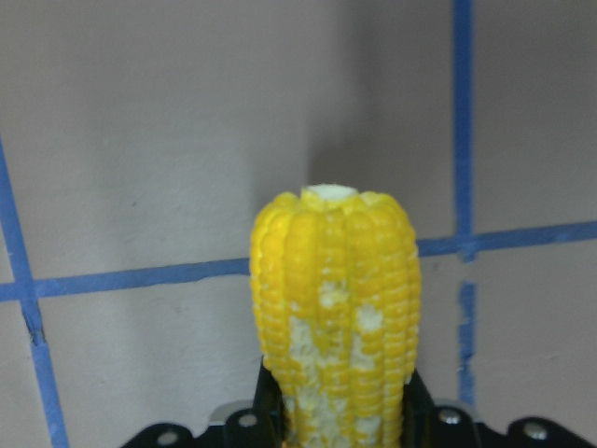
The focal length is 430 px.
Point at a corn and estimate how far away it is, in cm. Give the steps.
Pixel: (337, 274)
Opposite edges: (255, 316), (419, 316)
Apparent span = 419 − 255 = 164 px
Actual span ≈ 4.8 cm
Depth = focal length × actual span ÷ apparent span = 430 × 4.8 ÷ 164 = 12.6 cm
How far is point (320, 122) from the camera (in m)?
0.233
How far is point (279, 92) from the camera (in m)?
0.229
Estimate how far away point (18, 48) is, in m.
0.221
